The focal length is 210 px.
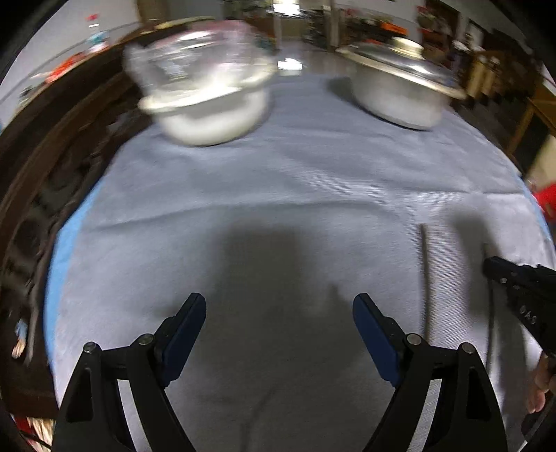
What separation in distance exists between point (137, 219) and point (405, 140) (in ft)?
1.196

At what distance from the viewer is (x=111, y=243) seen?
186 mm

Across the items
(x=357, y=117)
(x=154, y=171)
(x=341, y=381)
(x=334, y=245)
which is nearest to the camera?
(x=341, y=381)

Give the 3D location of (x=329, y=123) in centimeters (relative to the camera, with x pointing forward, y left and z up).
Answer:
(26.6, -7.5, 16.4)

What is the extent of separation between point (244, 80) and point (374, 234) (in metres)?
0.196

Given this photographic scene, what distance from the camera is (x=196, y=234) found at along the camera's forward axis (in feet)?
0.611

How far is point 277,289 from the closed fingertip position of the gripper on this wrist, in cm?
2.8

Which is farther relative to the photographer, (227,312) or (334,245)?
(334,245)

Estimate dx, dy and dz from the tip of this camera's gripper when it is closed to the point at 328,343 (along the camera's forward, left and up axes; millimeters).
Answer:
(5, -36, -40)

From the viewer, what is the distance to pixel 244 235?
183 millimetres

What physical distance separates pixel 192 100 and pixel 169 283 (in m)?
0.178

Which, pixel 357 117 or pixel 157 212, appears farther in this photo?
pixel 357 117

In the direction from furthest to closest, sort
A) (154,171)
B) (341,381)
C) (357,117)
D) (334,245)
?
(357,117)
(154,171)
(334,245)
(341,381)

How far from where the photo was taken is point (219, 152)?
243 mm

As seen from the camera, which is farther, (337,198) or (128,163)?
(128,163)

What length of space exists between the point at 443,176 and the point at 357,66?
0.201 m

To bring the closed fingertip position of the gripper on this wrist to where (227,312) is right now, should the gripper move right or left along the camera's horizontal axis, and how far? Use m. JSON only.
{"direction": "left", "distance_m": 0.037}

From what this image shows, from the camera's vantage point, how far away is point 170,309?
0.500 ft

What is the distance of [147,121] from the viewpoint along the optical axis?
0.370 m

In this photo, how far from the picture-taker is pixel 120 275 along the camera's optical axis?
168mm

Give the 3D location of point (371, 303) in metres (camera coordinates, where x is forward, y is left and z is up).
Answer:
(0.100, -0.049, -0.034)

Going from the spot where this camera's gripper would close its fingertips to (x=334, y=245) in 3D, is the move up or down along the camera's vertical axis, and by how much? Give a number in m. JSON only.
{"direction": "up", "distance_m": 0.029}

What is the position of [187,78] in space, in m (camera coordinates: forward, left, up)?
(0.155, 0.090, 0.161)

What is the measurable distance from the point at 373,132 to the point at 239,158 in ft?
0.624

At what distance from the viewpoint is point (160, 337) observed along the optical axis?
72mm

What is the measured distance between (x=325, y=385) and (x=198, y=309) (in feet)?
0.331

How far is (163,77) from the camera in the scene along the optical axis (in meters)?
0.153
